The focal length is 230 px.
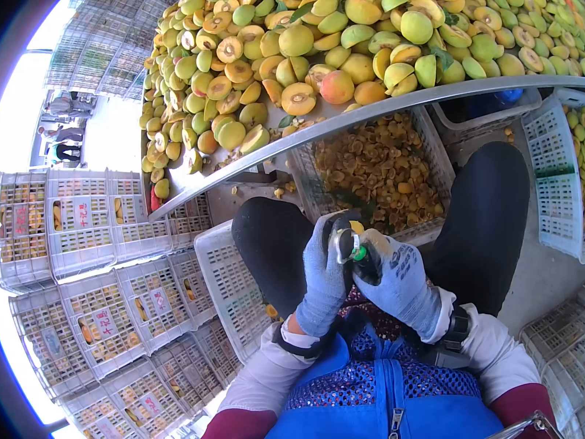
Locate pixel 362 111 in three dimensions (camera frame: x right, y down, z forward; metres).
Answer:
(0.104, -0.167, 0.306)

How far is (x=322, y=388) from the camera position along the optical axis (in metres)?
0.203

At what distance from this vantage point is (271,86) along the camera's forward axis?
0.369 metres

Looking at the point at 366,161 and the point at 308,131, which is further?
the point at 366,161

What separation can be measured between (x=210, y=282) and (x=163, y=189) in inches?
14.52

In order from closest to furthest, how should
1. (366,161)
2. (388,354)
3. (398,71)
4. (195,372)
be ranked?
(388,354)
(398,71)
(366,161)
(195,372)

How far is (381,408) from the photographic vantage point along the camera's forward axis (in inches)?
5.75

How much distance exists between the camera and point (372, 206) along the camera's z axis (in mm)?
647

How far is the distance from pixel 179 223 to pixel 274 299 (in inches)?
26.96

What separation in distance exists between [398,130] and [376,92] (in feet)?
0.951

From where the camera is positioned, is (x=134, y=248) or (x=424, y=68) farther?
(x=134, y=248)

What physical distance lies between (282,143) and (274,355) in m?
0.337

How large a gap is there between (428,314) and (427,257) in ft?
0.582

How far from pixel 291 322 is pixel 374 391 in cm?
15.3

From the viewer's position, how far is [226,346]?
100.8 centimetres

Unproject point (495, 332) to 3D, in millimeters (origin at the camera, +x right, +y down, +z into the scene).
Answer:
(276, 160, 184)

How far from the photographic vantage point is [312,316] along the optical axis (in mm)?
270

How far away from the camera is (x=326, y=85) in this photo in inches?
12.96

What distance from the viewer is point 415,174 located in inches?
22.78

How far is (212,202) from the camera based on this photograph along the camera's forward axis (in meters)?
1.073

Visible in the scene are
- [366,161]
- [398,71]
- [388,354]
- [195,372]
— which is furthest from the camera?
[195,372]

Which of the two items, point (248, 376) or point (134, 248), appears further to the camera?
point (134, 248)

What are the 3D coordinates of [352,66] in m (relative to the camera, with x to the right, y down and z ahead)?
(0.095, -0.267, 0.314)
